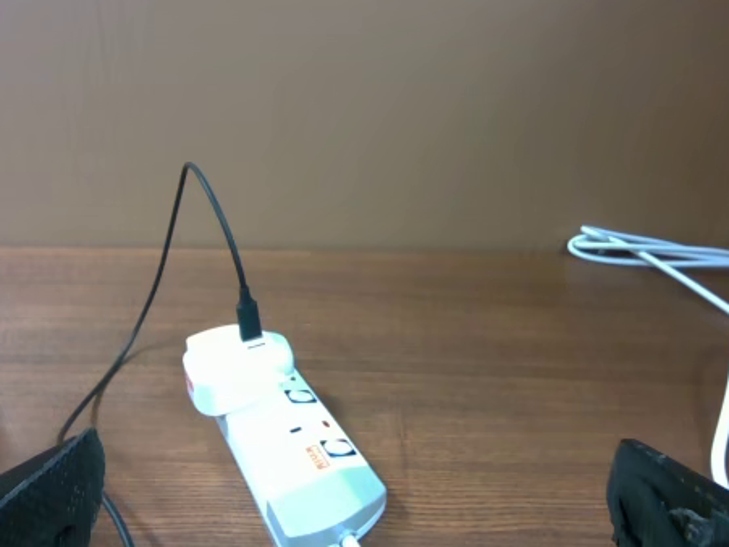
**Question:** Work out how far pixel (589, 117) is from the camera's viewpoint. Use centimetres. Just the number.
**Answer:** 59.6

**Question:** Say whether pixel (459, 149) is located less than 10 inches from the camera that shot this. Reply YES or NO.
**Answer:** NO

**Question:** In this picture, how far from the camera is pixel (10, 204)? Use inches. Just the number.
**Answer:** 23.6

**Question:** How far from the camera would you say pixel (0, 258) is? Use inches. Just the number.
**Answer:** 23.1

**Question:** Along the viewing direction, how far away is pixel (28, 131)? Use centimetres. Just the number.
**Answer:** 56.5

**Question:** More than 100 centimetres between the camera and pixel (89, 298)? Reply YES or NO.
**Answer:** NO

